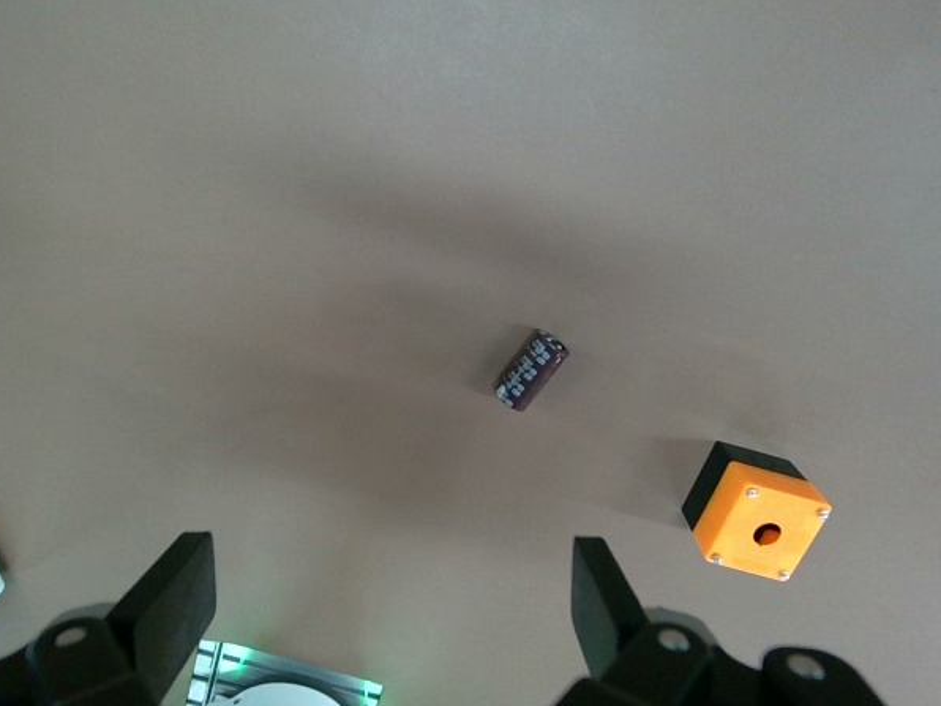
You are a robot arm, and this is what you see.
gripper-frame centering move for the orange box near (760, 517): 0.261 meters right, then 0.120 meters down.
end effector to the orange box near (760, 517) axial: 0.290 meters.
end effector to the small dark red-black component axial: 0.309 meters.
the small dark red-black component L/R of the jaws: Right.
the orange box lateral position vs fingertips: 0.261 meters right.
